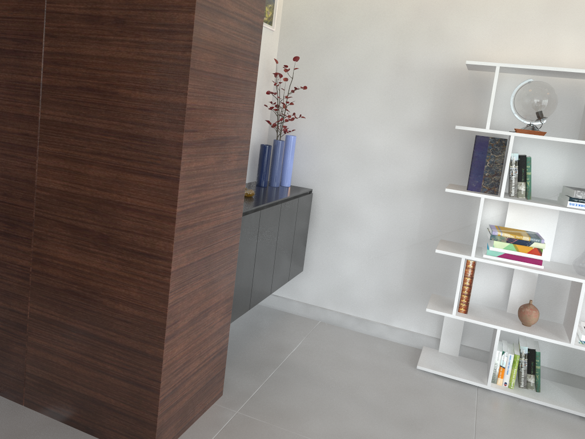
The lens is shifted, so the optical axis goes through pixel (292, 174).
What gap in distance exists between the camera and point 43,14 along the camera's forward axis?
6.66 ft

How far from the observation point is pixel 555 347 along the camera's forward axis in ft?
9.85

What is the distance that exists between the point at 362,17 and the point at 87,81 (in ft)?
6.31

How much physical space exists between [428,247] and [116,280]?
200cm

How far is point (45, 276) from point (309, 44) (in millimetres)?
2174

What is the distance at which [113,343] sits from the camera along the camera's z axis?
2.02 m

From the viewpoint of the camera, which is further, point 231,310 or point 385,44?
point 385,44

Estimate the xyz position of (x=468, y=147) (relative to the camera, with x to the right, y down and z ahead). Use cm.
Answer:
(108, -16, 310)

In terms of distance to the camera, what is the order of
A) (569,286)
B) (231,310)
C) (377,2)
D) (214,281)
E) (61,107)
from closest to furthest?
(61,107)
(214,281)
(231,310)
(569,286)
(377,2)

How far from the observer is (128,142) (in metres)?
1.92

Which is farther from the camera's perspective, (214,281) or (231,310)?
(231,310)

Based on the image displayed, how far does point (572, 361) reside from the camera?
2974 millimetres

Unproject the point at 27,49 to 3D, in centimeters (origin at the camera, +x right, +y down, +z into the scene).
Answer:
(-109, -51, 208)

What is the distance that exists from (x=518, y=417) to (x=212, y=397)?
1.59 metres

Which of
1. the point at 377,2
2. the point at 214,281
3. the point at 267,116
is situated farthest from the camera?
the point at 267,116

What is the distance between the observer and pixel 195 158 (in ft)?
6.33

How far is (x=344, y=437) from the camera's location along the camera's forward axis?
7.53 ft

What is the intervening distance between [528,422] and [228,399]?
1.54 metres

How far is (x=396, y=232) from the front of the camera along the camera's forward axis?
10.8ft

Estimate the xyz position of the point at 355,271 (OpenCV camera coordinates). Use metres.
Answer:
(0.43, 0.66, 3.42)

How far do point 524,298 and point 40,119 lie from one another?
9.10 ft

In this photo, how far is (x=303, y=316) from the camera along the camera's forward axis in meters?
3.58

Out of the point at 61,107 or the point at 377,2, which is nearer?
the point at 61,107
